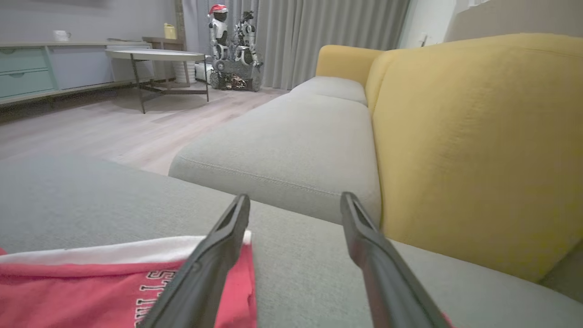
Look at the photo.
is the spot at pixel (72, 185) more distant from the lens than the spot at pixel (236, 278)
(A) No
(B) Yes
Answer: (B) Yes
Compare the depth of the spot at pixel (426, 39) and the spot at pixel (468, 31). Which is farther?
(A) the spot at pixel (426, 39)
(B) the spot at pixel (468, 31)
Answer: (A) the spot at pixel (426, 39)
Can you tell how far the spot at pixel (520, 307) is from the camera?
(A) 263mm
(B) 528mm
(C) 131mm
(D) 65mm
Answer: (A) 263mm
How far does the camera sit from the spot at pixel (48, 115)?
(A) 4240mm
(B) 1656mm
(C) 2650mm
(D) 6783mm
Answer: (B) 1656mm
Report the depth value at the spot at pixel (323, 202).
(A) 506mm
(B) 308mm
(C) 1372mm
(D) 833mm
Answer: (A) 506mm
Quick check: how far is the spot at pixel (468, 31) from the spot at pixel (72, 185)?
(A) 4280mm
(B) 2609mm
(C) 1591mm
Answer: (C) 1591mm
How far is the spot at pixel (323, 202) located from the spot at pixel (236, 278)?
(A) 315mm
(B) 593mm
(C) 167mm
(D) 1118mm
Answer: (A) 315mm
